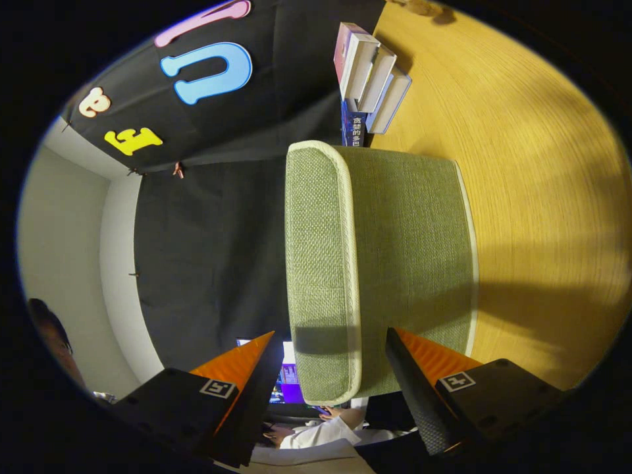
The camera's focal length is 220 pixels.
[request] How much distance separates the camera from point [183, 228]? (Unit: centimeters) Digits only.
[reply] 113
[request] Estimate the distance from the camera to point [292, 186]. (Unit: centimeters) Digits only.
[reply] 17
[request] How much distance separates the camera from point [201, 257]? (Unit: centimeters) Digits only.
[reply] 110
[request] I want to know how far point [256, 161] is from the camera. (Unit: centimeters) Digits only.
[reply] 108
[request] Estimate the camera's range to point [386, 176]. (Unit: centimeters) Digits only.
[reply] 18
[request] How much further from the camera does point [218, 305] appear to be than point [463, 338]? (Unit: centimeters) Digits only.
[reply] 91
